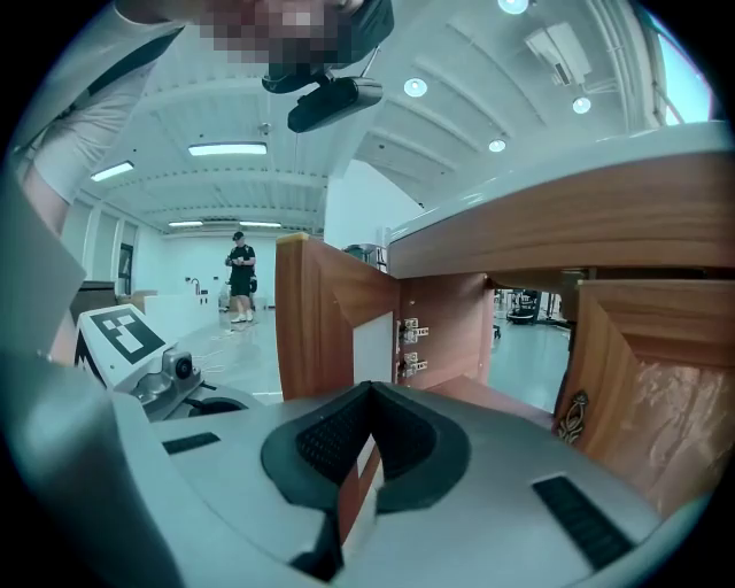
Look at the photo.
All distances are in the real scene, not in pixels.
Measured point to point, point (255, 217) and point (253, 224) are 0.25 meters apart.
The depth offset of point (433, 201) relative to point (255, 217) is 3.58 meters.
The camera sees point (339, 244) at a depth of 2.88 meters.
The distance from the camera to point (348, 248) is 2.59 meters.
